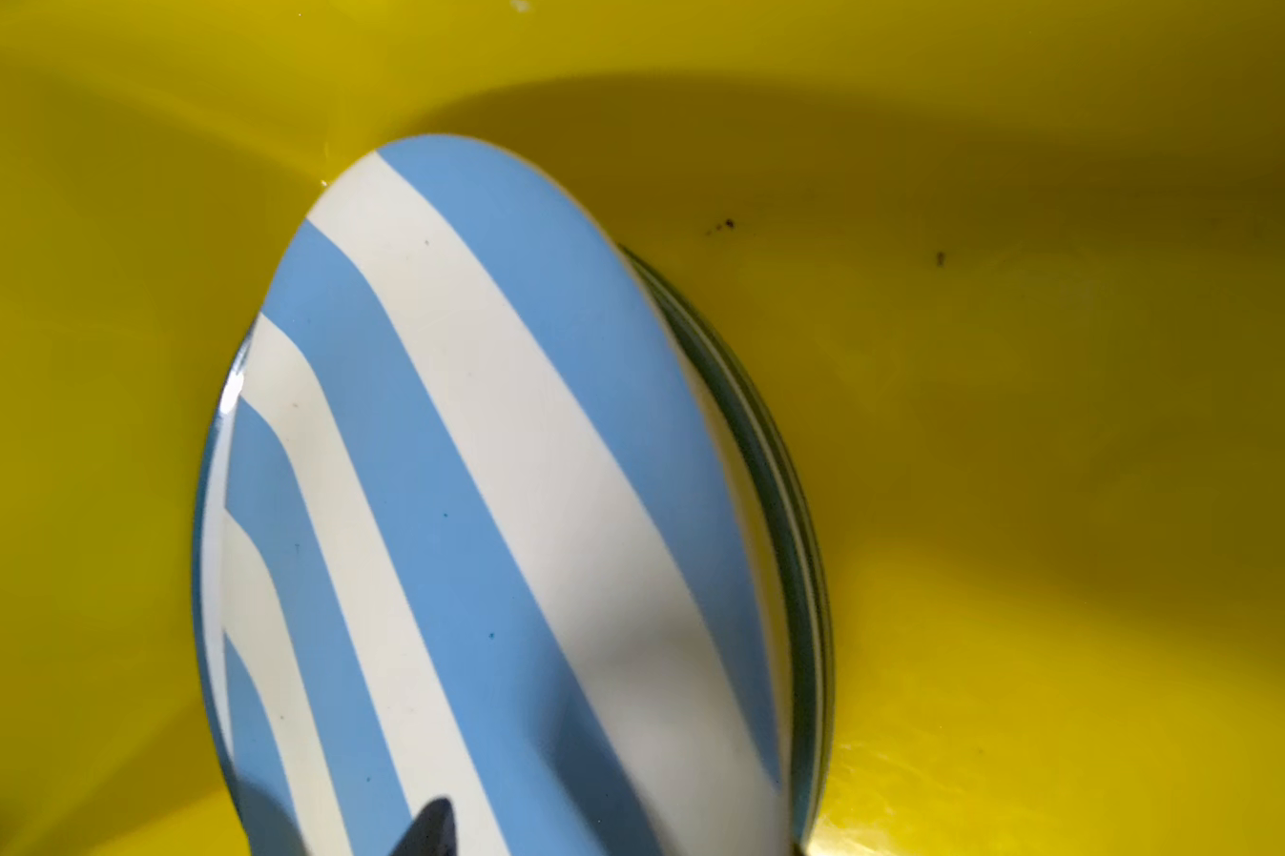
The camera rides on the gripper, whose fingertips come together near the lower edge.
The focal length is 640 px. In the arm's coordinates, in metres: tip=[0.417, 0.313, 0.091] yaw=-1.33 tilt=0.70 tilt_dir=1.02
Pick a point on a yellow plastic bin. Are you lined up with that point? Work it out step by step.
Yellow plastic bin: at (1207, 359)
Where the gripper would land, going straight down: (620, 810)
Error right in the picture ≈ 0.085 m
Error up in the picture ≈ 0.068 m
Picture right, in the arm's axes = (cos(yaw), sin(yaw)) = (cos(-1.33), sin(-1.33)) = (0.238, -0.971)
Picture up, in the arm's axes = (-sin(yaw), cos(yaw)) = (0.971, 0.238)
Move = error right · picture right + error up · picture up = 0.085 · (0.238, -0.971) + 0.068 · (0.971, 0.238) = (0.086, -0.066) m
Target = tip + move = (0.417, 0.313) + (0.086, -0.066) = (0.503, 0.247) m
Length of the move = √(0.086² + (-0.066)²) = 0.108 m
Lined up (within 0.02 m)? 0.108 ≥ 0.02, so no
